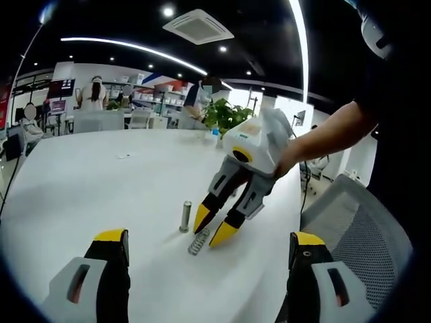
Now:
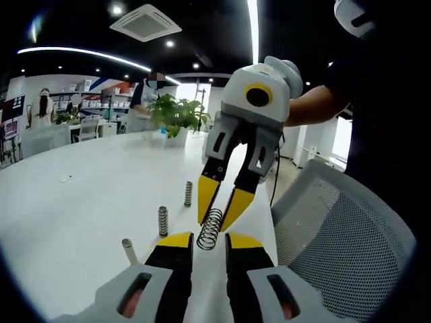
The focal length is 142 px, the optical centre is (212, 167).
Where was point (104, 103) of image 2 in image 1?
[156, 97]
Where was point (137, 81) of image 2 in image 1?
[190, 81]
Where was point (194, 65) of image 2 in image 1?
[247, 72]
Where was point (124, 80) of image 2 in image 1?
[177, 79]
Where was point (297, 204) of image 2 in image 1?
[323, 213]
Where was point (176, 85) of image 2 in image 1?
[229, 90]
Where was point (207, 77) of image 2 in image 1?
[260, 85]
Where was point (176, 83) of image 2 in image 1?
[228, 88]
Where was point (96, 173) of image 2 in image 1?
[153, 158]
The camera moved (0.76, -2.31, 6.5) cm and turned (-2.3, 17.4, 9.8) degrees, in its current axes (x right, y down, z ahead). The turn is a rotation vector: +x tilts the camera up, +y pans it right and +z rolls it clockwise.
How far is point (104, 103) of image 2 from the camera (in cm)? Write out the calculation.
Same point in image 1: (156, 97)
Lens distortion: too large to triangulate
Depth by eye ~ 272.3 cm
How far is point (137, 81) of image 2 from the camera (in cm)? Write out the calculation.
Same point in image 1: (190, 81)
Lens distortion: too large to triangulate
Depth by eye ~ 414.5 cm
